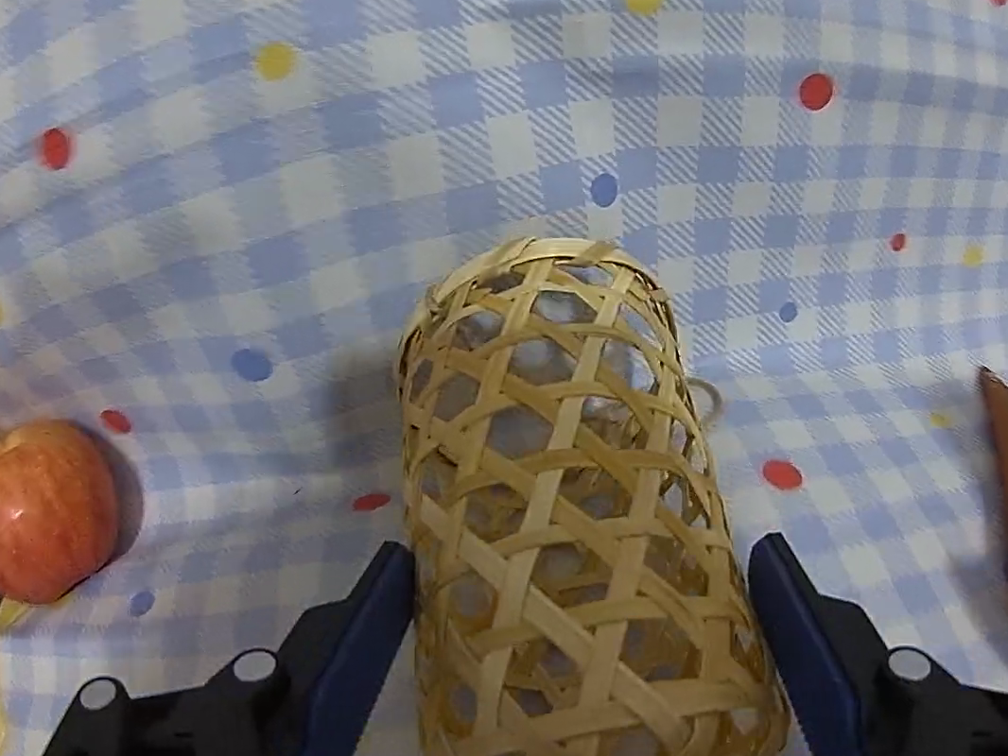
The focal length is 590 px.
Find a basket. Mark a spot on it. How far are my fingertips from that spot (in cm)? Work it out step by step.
Where the fingertips would meet: pixel (580, 559), depth ~ 13.1 cm
Basket: pixel (583, 542), depth ~ 9.5 cm
Forward = object depth - fingertip depth = 9.5 - 13.1 = -3.6 cm
Right of the fingertips ~ 0.1 cm
Down from the fingertips ~ -1.2 cm
Distance = sqrt(forward**2 + right**2 + down**2) = sqrt((-3.6)**2 + 0.1**2 + (-1.2)**2) = 3.8 cm
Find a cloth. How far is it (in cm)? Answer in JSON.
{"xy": [392, 51], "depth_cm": 12.9}
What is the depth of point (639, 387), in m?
0.13
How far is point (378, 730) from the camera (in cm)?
13.0
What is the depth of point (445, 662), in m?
0.09
